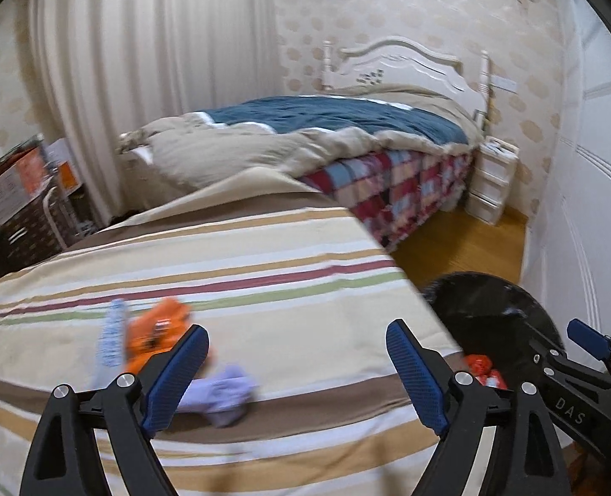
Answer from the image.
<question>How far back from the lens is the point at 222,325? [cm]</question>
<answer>Close to 20.4 cm.</answer>
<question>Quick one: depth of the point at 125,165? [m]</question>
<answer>Estimated at 1.395 m.</answer>
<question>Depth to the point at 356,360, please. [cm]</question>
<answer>About 17.7 cm.</answer>
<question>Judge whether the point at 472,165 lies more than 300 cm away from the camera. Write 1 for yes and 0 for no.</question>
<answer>0</answer>
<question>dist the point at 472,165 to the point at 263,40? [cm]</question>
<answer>That's roughly 206.3 cm.</answer>
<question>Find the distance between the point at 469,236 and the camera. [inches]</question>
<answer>It's roughly 55.5 in from the lens.</answer>
